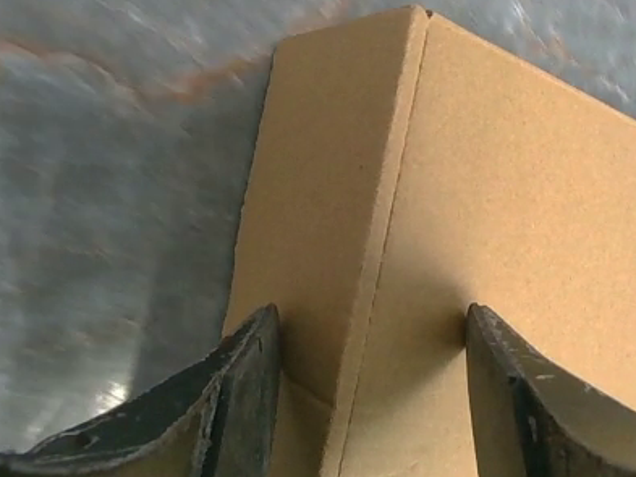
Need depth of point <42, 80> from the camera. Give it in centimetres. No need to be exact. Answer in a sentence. It's 15 cm away.
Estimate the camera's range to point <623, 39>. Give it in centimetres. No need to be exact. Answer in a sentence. That's 26 cm.
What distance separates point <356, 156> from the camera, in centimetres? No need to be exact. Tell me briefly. 14 cm or so.
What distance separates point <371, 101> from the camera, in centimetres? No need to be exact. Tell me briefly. Close to 14 cm.
